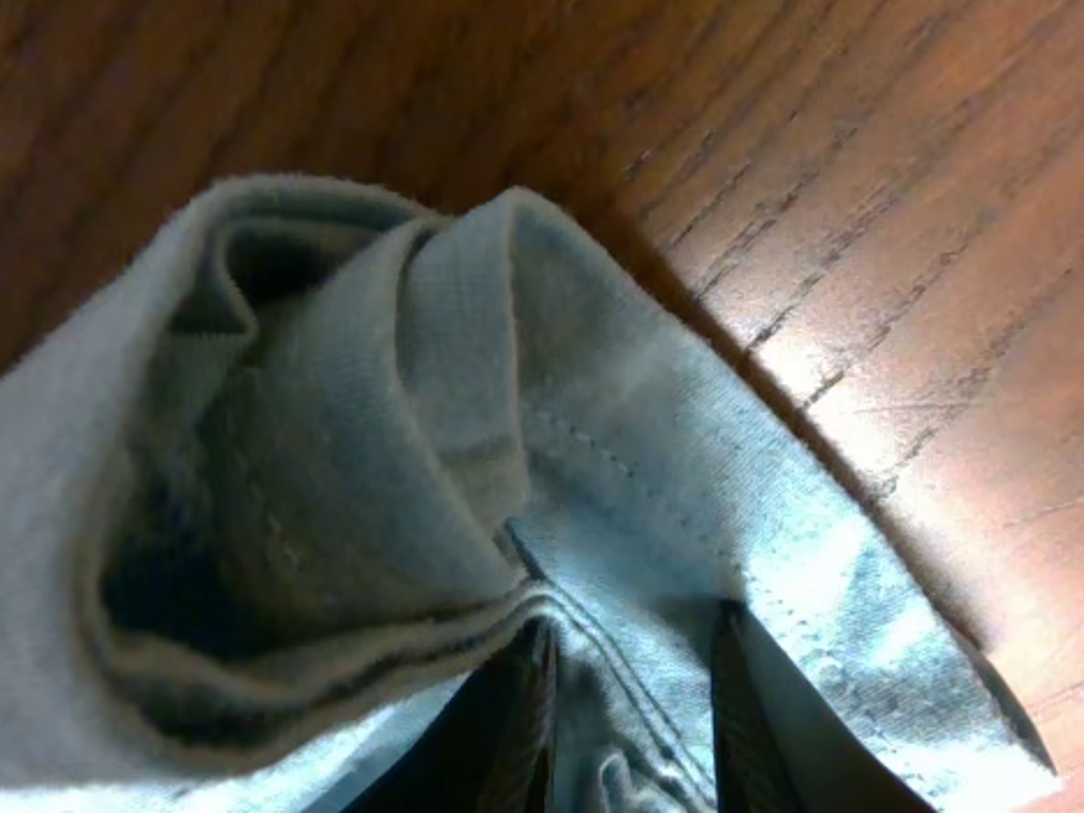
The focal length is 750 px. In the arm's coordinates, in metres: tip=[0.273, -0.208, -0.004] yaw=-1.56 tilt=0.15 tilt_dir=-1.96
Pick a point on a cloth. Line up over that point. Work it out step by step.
Cloth: at (369, 441)
Where the gripper would land: (622, 644)
Offset right in the picture ≈ -0.026 m
Offset up in the picture ≈ 0.037 m
Picture right, in the arm's axes = (cos(yaw), sin(yaw)) = (cos(-1.56), sin(-1.56)) = (0.011, -1.000)
Picture up, in the arm's axes = (-sin(yaw), cos(yaw)) = (1.000, 0.011)
Move = offset right × picture right + offset up × picture up = -0.026 × (0.011, -1.000) + 0.037 × (1.000, 0.011) = (0.037, 0.026) m
Goal = tip + move = (0.273, -0.208) + (0.037, 0.026) = (0.310, -0.182) m
Distance to move = √(0.037² + 0.026²) = 0.045 m
Lined up already (within 0.02 m)? 0.045 ≥ 0.02, so no
